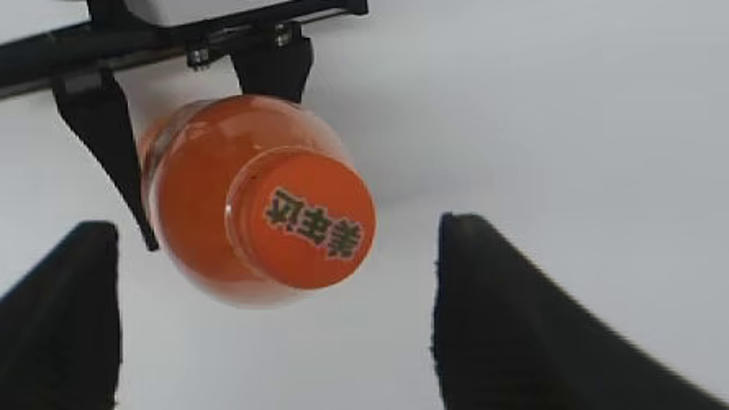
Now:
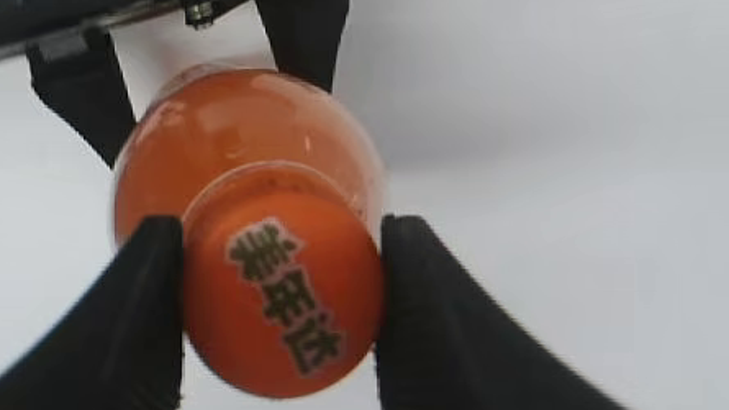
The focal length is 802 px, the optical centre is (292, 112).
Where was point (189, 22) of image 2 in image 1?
[190, 64]
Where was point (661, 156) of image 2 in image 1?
[556, 211]
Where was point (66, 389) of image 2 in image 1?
on the gripper
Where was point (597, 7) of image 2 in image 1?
[506, 84]
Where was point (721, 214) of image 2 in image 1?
[605, 262]
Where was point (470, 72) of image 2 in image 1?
[403, 132]
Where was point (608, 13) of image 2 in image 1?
[515, 90]
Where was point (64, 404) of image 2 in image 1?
on the gripper
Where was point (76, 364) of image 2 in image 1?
on the gripper
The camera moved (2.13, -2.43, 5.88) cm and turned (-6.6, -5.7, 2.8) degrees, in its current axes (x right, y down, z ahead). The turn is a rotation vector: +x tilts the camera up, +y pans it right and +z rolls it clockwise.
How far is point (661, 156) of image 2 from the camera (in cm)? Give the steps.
In image 1: (556, 211)
Lens distortion: small
Corrected for the turn = (556, 211) rotated by (6.6, 5.7, -2.8) degrees = (648, 105)
Parallax in y = 105 - 156 = -51 px
Pixels from centre = 105 - 112 = -7 px
Depth = (focal length * move down - pixels from centre * move ahead) / parallax = (802 * (-2.43) - (-7) * 5.88) / (-51) = (-1948.86 - (-41.16)) / (-51) = -1907.7 / (-51) = 37.4 cm
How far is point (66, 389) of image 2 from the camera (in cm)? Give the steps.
In image 1: it moves with the camera, so can't triangulate
Estimated depth ≈ 7.6 cm
